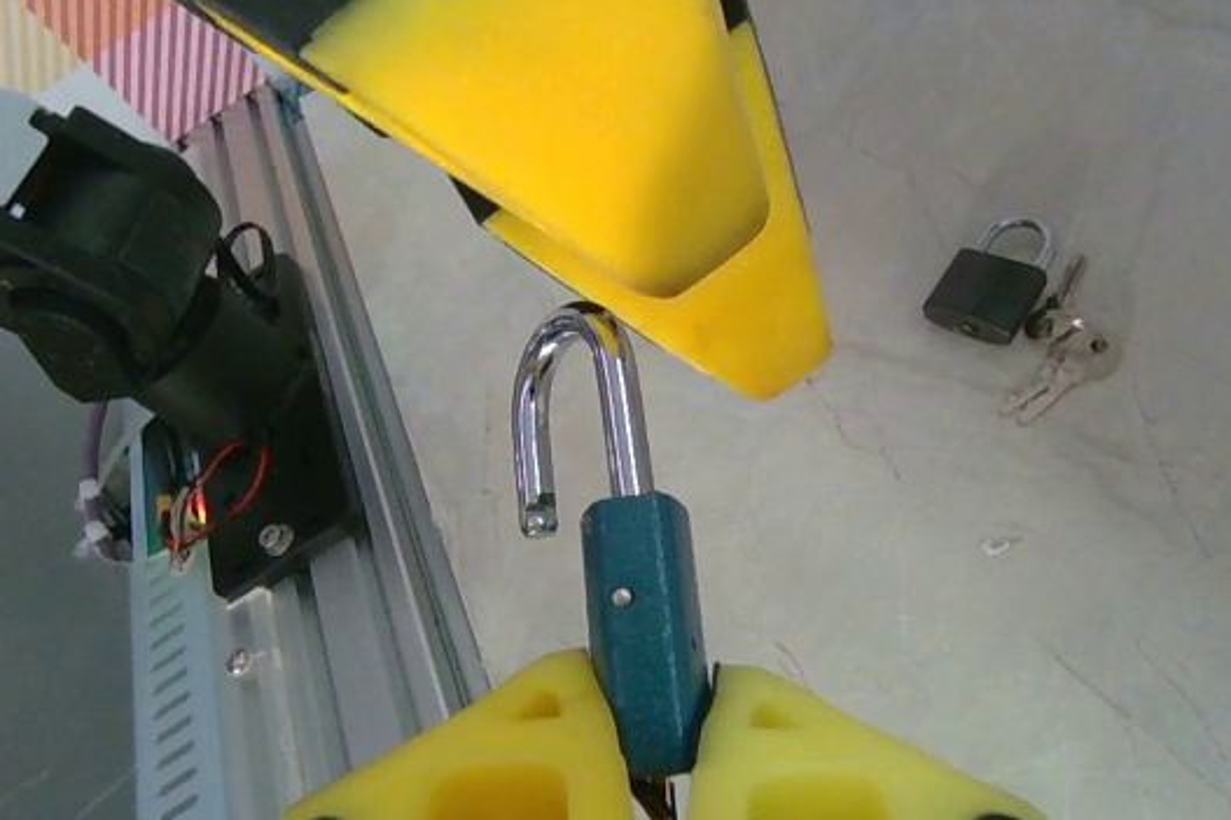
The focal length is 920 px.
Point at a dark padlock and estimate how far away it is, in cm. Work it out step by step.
Pixel: (984, 300)
Opposite edges: (961, 253), (1036, 304)
Size in the image = √((1036 - 961)² + (304 - 253)²) = 91 px
True size ≈ 3.2 cm
Depth = focal length × true size / size in the image = 920 × 3.2 / 91 = 32.4 cm
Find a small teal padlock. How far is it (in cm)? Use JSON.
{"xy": [645, 641], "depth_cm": 8.0}
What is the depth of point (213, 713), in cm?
35.3
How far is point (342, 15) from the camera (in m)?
0.072
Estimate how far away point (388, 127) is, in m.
0.077
